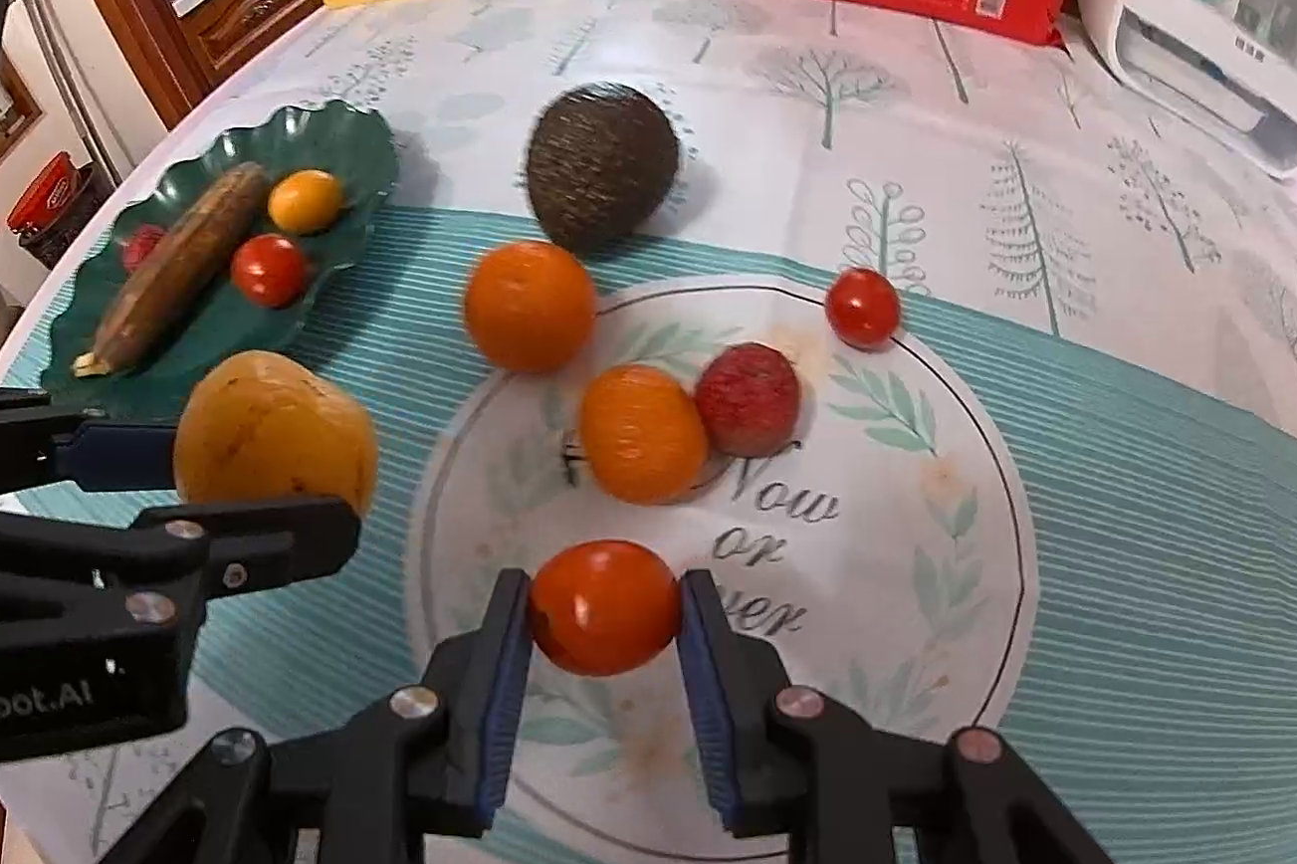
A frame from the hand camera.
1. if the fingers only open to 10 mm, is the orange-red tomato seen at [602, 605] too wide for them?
Yes
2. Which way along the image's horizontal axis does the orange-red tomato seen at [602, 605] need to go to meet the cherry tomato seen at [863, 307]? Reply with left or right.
right
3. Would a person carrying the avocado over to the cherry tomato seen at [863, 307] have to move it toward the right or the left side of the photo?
right
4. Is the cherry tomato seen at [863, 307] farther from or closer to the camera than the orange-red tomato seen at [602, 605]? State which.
farther
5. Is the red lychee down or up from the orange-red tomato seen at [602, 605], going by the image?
up
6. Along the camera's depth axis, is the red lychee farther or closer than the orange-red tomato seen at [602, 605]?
farther
